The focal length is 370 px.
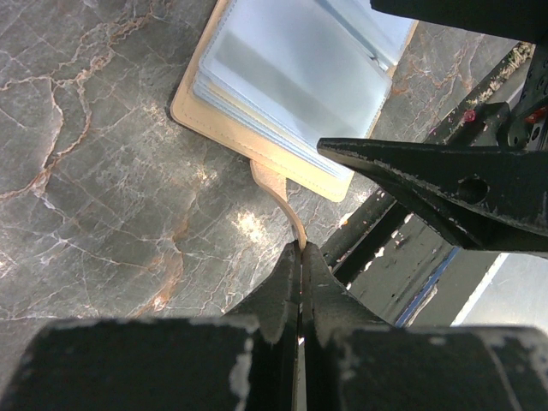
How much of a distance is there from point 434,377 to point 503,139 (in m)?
0.312

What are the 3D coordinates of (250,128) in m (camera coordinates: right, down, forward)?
(-0.010, -0.035, 0.167)

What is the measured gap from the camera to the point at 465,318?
0.992 feet

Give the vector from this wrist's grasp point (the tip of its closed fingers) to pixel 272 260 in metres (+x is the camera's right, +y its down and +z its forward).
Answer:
(-0.012, 0.010, 0.045)

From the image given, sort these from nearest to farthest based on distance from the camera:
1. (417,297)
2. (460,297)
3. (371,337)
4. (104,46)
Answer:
1. (371,337)
2. (104,46)
3. (417,297)
4. (460,297)

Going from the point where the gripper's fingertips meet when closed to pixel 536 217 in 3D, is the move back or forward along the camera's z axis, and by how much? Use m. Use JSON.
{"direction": "back", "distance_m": 0.068}

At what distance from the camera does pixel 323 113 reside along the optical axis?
183mm

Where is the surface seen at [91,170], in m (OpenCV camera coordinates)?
(-0.068, -0.013, 0.145)

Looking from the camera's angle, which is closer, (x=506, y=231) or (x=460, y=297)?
(x=506, y=231)

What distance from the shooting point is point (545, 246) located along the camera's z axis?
0.307 feet

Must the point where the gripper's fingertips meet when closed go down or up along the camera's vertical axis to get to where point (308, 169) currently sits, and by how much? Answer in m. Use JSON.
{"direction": "up", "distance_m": 0.037}

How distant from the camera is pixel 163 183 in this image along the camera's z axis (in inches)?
6.28

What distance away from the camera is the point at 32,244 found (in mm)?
140

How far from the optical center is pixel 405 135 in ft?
0.751

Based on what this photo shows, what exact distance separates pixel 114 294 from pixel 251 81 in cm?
10.5

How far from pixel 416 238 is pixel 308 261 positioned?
0.156 meters

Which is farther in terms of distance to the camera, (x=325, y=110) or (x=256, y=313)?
(x=325, y=110)

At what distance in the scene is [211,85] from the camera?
0.153 m

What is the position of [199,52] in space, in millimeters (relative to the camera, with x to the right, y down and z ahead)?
(-31, -63, 156)

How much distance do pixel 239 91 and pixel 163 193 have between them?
5.4 cm

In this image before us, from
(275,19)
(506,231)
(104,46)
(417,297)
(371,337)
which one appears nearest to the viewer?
(371,337)

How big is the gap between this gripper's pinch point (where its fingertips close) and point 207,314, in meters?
0.063

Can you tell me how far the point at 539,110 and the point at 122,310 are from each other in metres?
0.189

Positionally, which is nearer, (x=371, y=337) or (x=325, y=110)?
(x=371, y=337)

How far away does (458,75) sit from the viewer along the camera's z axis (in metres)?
0.246

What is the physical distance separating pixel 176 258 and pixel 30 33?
96 mm

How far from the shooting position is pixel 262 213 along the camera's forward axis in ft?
0.611
